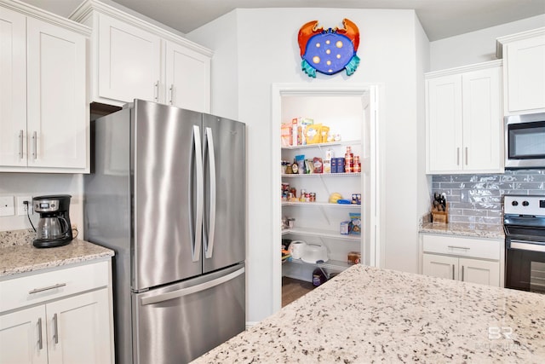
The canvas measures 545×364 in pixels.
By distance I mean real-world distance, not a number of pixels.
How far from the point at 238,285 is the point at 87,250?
103 centimetres

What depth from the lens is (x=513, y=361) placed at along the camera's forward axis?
58cm

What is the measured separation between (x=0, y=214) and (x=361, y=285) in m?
2.15

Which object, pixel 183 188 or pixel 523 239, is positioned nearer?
pixel 183 188

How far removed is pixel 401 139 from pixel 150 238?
2013mm

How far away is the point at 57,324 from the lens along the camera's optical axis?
4.91 feet

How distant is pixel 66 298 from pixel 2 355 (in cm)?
31

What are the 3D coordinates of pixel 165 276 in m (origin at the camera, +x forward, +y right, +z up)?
(1.70, -0.63, -0.55)

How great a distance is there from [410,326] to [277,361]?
36 cm

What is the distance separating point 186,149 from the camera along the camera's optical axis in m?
1.81

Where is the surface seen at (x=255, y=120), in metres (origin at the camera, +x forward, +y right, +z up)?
(2.42, -0.15, 0.51)

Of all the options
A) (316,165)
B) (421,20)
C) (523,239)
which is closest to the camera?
(523,239)

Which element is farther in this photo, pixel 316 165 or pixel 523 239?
pixel 316 165

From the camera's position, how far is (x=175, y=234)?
5.72ft

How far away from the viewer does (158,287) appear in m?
1.70

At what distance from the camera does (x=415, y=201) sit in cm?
236

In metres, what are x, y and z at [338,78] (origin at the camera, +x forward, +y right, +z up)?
(2.39, 0.54, 0.85)

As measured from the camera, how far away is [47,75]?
175cm

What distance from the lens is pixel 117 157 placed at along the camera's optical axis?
174 cm

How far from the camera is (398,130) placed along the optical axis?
239 centimetres

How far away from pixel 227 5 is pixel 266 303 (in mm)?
2457

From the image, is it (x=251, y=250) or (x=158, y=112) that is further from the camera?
(x=251, y=250)

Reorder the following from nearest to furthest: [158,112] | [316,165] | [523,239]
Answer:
[158,112] < [523,239] < [316,165]
